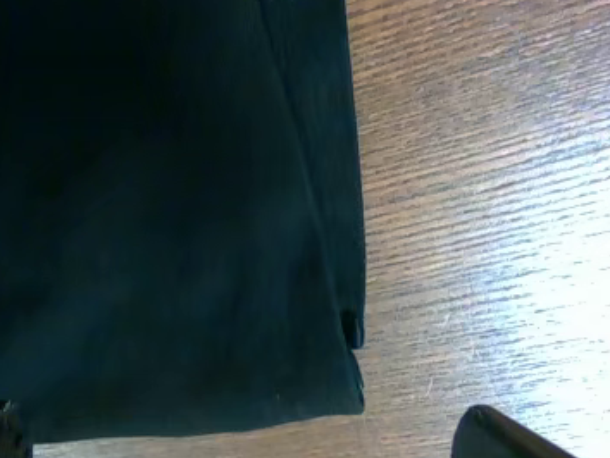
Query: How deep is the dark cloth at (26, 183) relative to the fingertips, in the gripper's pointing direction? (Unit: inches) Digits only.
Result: 3.1
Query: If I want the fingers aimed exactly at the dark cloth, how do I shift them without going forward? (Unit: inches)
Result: left 2.4, then up 0.6
